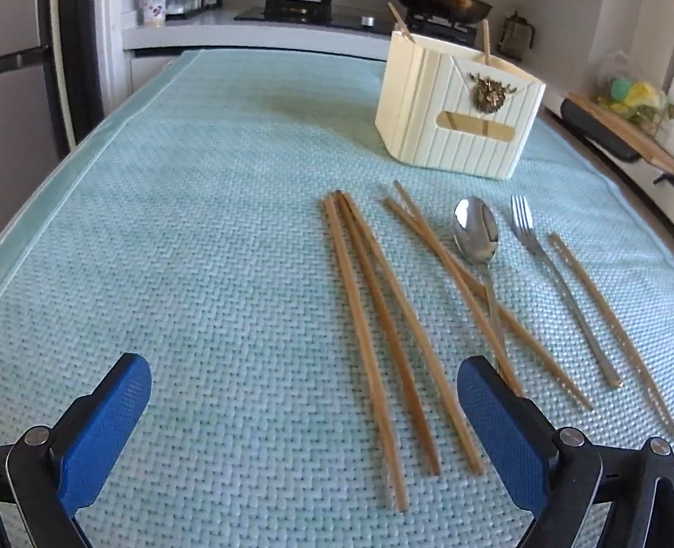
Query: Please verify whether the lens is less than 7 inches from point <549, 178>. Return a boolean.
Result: False
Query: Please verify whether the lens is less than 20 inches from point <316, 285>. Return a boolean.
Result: True
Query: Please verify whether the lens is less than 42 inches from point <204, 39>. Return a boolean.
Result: True
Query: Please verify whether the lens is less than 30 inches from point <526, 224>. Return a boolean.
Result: True
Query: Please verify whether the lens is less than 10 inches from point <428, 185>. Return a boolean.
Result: False
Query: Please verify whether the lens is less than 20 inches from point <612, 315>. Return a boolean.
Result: True
